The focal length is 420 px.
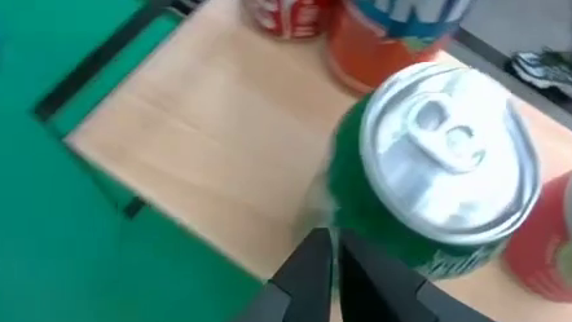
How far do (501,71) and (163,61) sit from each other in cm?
160.3

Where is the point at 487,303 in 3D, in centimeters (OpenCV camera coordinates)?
(11.1, 7.8, 22.4)

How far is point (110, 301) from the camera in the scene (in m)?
0.340

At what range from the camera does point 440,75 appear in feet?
0.406

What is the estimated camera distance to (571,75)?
1.590 meters

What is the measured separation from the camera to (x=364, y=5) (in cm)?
20.2

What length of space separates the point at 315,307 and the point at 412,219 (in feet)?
0.164

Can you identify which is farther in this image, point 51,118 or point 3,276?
point 3,276

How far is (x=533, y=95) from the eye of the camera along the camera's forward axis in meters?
1.544

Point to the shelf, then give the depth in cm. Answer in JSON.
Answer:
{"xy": [194, 142], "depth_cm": 24.1}

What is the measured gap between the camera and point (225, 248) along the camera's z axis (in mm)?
221

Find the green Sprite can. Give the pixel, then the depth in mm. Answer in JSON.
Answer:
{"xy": [440, 175], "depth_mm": 111}

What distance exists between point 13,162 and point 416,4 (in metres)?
0.356

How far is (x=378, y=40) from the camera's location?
0.698 feet

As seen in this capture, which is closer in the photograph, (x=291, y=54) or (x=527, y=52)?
(x=291, y=54)

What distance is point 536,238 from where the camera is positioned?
0.209m

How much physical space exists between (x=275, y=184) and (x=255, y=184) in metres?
0.011

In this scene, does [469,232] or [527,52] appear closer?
[469,232]

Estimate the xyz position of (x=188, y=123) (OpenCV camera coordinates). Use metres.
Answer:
(-0.056, -0.021, 0.245)
